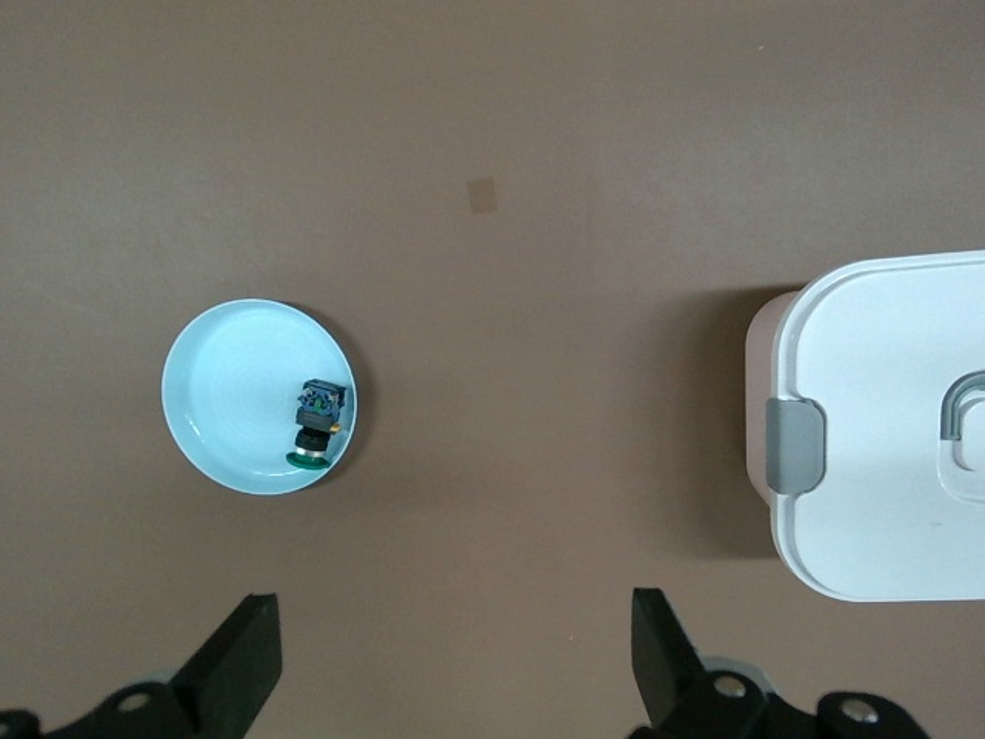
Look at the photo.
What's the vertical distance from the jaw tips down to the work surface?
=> 39.7 centimeters
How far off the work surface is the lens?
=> 54.8 centimeters
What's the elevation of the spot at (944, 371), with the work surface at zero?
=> 14.9 centimeters
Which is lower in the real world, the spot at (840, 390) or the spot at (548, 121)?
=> the spot at (548, 121)
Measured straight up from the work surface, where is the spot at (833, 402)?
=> 15.1 centimeters
